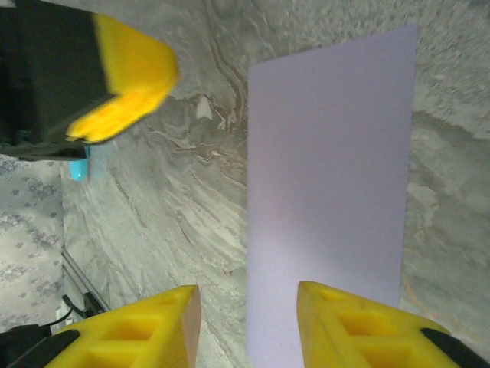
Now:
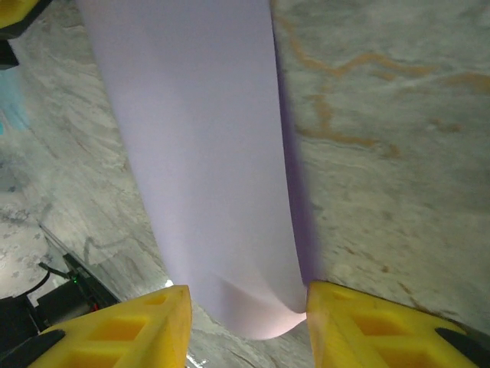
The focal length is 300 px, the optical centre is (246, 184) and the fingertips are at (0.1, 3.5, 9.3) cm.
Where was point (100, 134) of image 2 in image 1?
[216, 242]
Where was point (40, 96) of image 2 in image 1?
[159, 186]
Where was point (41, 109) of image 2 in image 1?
[154, 193]
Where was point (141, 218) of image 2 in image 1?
[225, 311]
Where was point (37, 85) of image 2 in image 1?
[161, 178]
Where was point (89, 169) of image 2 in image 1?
[183, 253]
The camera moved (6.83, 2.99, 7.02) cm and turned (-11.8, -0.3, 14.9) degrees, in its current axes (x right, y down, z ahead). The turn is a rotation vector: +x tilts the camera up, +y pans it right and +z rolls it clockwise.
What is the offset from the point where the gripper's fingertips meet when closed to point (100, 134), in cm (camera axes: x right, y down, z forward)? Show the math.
Match in image 1: (216, 242)
Lens distortion: small
Without the rotation = (216, 242) rotated by (11.8, 0.3, -14.9) degrees = (226, 186)
Shift in x = 226 − 100 = 126 px
Pixels from centre = 226 − 246 = -20 px
Depth = (focal length × move right − pixels from centre × move ahead) ÷ shift = (300 × 6.83 − (-20) × 7.02) ÷ 126 = (2049 − (-140.4)) ÷ 126 = 2189.4 ÷ 126 = 17.4 cm
Right of the camera = (x − centre x) × depth ÷ focal length = (100 − 246) × 17.4 ÷ 300 = -8.5 cm
Down from the camera = (y − centre y) × depth ÷ focal length = (134 − 184) × 17.4 ÷ 300 = -2.9 cm
Offset = (right, down, depth) − fingertips = (-8.5, -2.9, 17.4) − (0.1, 3.5, 9.3) = (-8.6, -6.4, 8.1) cm
Is that point where the fingertips would close? no
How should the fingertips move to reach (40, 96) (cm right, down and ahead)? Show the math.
Match in image 1: (159, 186)
Lens distortion: small
Without the rotation = (159, 186) rotated by (11.8, 0.3, -14.9) degrees = (155, 147)
Shift in x = 155 − 40 = 115 px
Pixels from centre = 155 − 246 = -91 px
Depth = (focal length × move right − pixels from centre × move ahead) ÷ shift = (300 × 6.83 − (-91) × 7.02) ÷ 115 = (2049 − (-638.82)) ÷ 115 = 2687.82 ÷ 115 = 23.4 cm
Right of the camera ≈ -16.3 cm
Down from the camera ≈ -6.9 cm
Offset = (right, down, depth) − fingertips = (-16.3, -6.9, 23.4) − (0.1, 3.5, 9.3) = (-16.4, -10.4, 14.1) cm
Is that point where the fingertips would close? no
